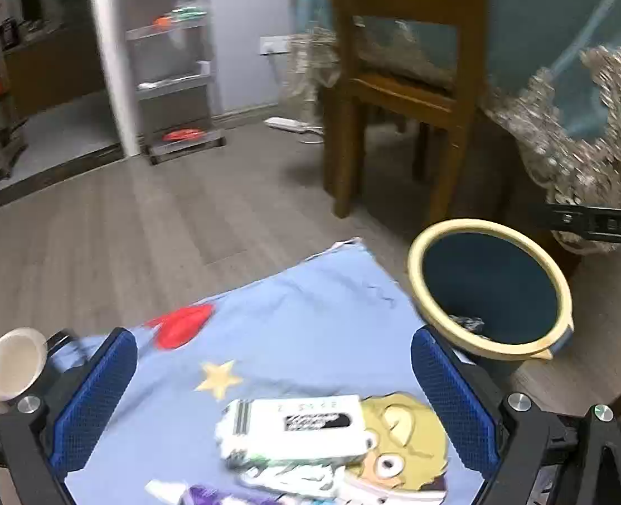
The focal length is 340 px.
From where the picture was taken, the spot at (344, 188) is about 0.945 m away.
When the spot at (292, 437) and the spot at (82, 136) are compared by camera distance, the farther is the spot at (82, 136).
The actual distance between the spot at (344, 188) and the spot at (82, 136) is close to 1.765 m.
